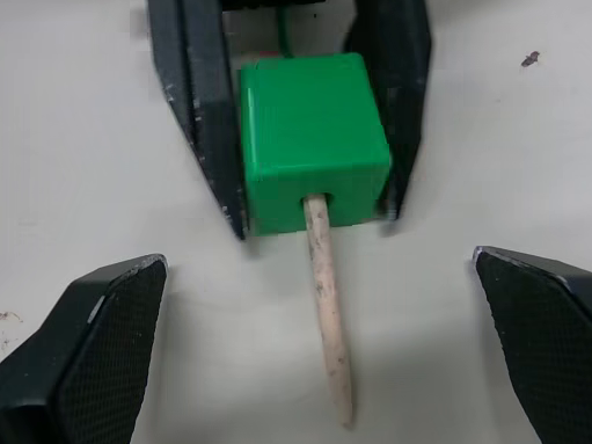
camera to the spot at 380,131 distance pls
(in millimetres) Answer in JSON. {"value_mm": 95}
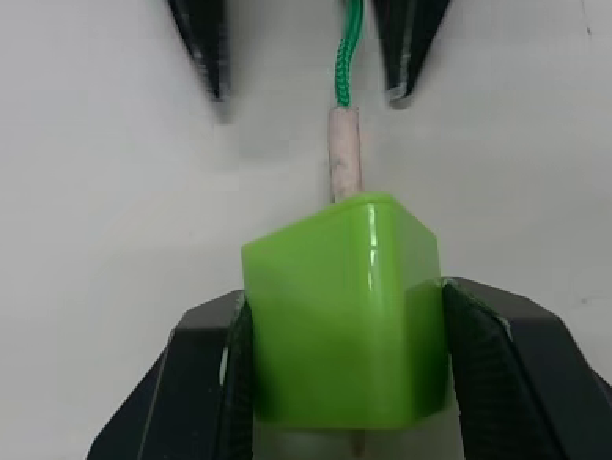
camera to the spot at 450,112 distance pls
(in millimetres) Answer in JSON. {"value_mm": 116}
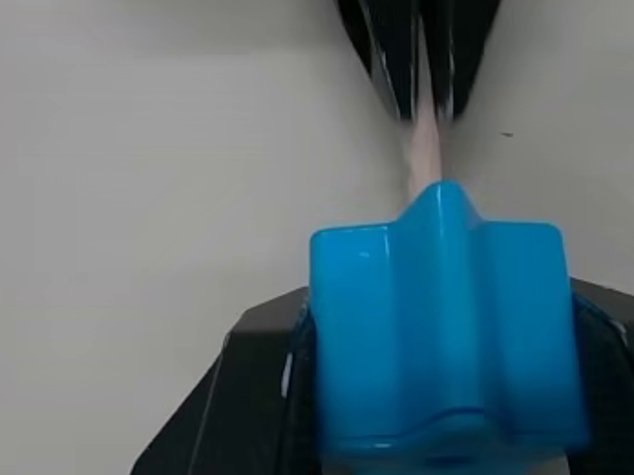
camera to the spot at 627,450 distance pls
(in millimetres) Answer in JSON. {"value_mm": 66}
